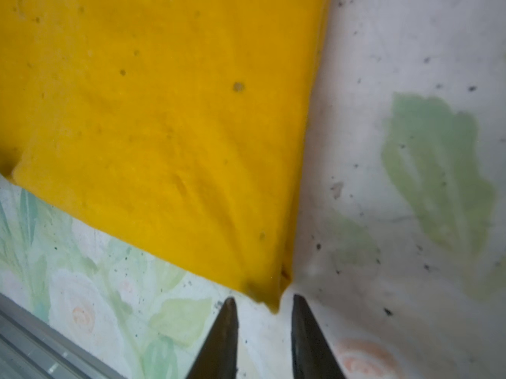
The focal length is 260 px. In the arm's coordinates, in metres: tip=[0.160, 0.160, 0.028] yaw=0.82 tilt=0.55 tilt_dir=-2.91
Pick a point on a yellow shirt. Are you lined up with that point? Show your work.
Yellow shirt: pixel (151, 32)
Spot straight below the gripper: (274, 289)
Offset right in the picture ≈ -0.060 m
Offset up in the picture ≈ 0.100 m
Picture right, in the arm's axes = (cos(yaw), sin(yaw)) = (cos(0.82), sin(0.82)) = (0.682, 0.731)
Picture up, in the arm's axes = (-sin(yaw), cos(yaw)) = (-0.731, 0.682)
Move = offset right · picture right + offset up · picture up = -0.060 · (0.682, 0.731) + 0.100 · (-0.731, 0.682) = (-0.114, 0.024) m
Goal = tip + move = (0.160, 0.160) + (-0.114, 0.024) = (0.046, 0.184) m
Length of the move = √((-0.114)² + 0.024²) = 0.116 m
Lined up (within 0.02 m)? 0.116 ≥ 0.02, so no
